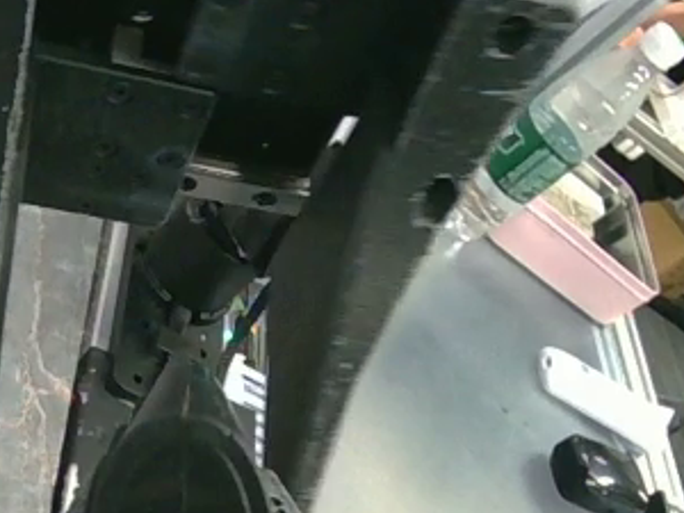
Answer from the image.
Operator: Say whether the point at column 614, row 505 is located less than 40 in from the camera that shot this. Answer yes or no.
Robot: yes
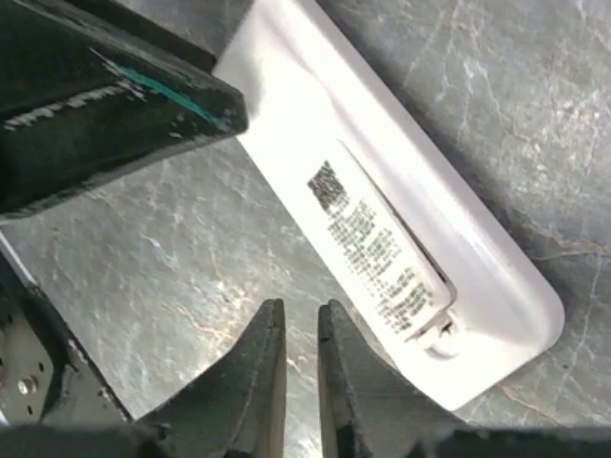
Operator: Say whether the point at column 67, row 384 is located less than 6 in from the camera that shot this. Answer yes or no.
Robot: no
